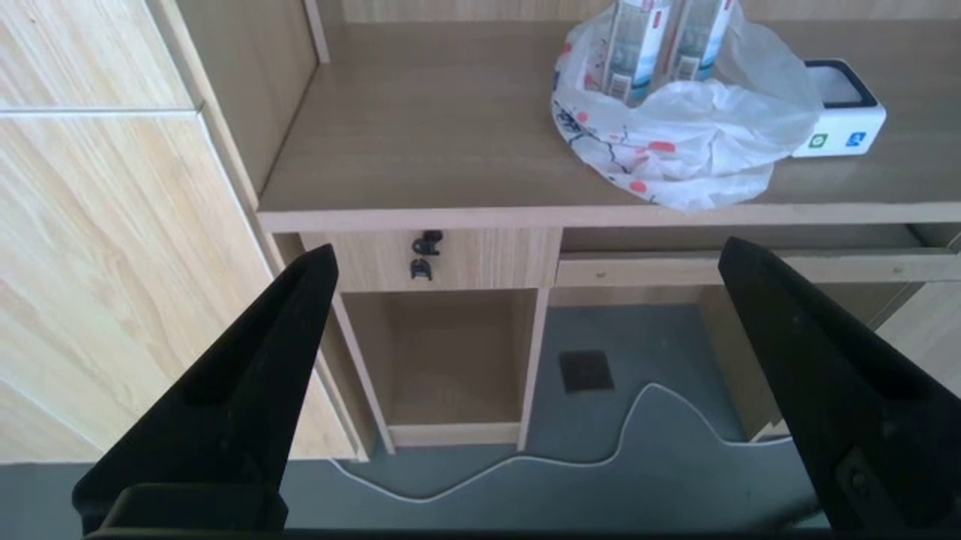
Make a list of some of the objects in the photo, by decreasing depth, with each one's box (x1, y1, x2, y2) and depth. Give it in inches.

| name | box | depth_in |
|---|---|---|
| wooden drawer | [556, 225, 961, 288] | 23.7 |
| wooden drawer | [302, 228, 562, 292] | 22.2 |
| black drawer knob | [410, 258, 432, 280] | 21.7 |
| black drawer knob | [411, 231, 443, 256] | 21.0 |
| wooden cabinet | [0, 0, 365, 462] | 20.4 |
| clear plastic bottle | [602, 0, 673, 106] | 19.9 |
| white plastic bag | [553, 6, 823, 210] | 19.0 |

